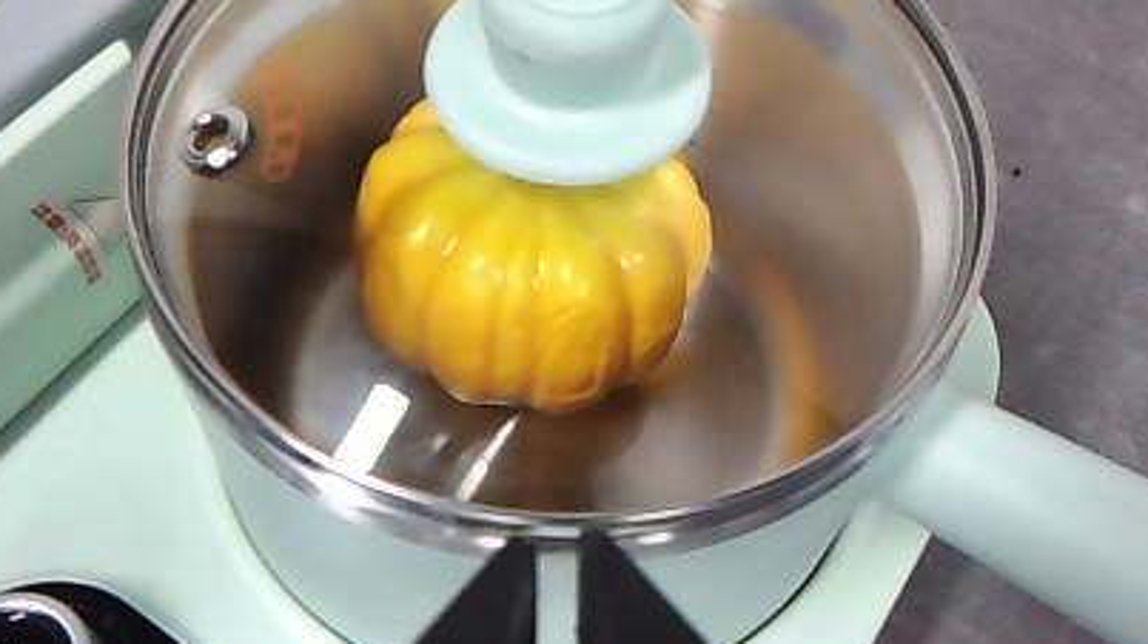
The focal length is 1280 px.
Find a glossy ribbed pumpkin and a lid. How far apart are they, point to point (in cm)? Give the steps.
Glossy ribbed pumpkin: at (534, 294), depth ≈ 26.8 cm
Lid: at (836, 152), depth ≈ 26.4 cm
Gap across the image ≈ 6.9 cm
Depth gap = 26.8 - 26.4 = 0.4 cm
Distance = sqrt(gap across the image^2 + depth gap^2) = sqrt(6.9^2 + 0.4^2) = 6.9 cm
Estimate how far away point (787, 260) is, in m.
0.279
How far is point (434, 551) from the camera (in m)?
0.200
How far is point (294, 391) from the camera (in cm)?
25.4
